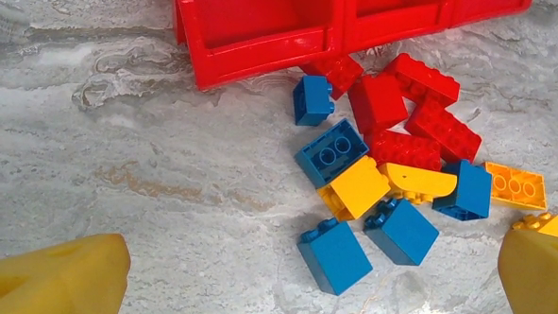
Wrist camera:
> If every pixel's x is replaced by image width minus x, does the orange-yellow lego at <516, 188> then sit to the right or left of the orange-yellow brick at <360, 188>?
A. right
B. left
B
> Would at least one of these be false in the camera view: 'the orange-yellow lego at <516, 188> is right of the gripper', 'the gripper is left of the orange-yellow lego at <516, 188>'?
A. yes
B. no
B
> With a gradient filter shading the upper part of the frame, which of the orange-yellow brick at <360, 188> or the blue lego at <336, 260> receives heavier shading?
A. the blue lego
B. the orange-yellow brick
B
